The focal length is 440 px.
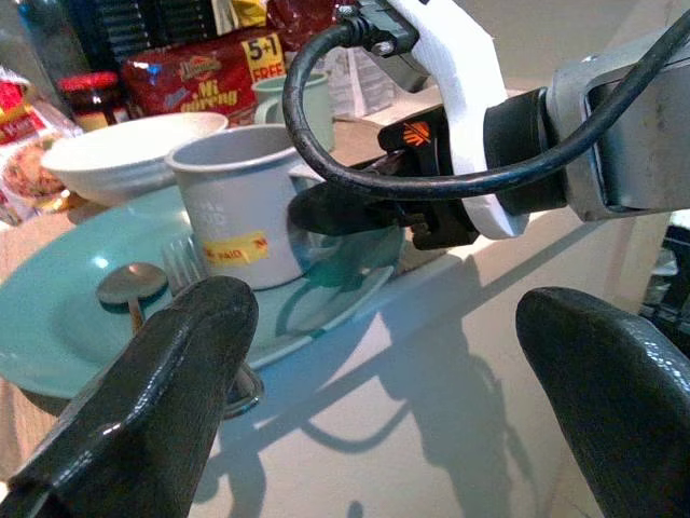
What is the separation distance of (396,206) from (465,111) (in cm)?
4.7

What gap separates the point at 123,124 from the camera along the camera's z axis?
1.480 feet

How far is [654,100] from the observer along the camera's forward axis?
12.5 centimetres

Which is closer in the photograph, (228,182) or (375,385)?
(228,182)

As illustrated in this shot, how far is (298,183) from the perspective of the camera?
0.766ft

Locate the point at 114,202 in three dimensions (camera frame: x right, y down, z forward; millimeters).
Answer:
(-192, -47, 357)

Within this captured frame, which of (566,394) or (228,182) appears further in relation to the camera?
(228,182)

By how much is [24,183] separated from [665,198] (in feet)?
1.611

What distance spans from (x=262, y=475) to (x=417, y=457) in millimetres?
172

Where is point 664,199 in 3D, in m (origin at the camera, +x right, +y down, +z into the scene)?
(0.099, -0.019, 0.137)

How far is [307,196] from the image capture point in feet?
0.732

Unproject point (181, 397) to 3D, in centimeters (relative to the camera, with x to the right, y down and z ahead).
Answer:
(-2.6, 2.1, 6.8)

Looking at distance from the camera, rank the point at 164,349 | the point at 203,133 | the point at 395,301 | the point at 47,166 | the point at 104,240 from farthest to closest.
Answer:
the point at 203,133 > the point at 47,166 > the point at 104,240 > the point at 395,301 > the point at 164,349

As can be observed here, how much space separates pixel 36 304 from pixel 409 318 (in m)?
0.212

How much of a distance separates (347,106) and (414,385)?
1.292ft

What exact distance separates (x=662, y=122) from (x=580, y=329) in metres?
0.085

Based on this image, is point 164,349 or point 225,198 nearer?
point 164,349

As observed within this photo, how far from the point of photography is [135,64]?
46.8cm

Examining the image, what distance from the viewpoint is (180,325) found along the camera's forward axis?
72 mm

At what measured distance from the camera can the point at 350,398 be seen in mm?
292

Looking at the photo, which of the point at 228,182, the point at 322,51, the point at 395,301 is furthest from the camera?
the point at 395,301

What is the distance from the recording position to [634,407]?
65 mm

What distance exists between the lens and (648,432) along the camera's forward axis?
0.063 metres
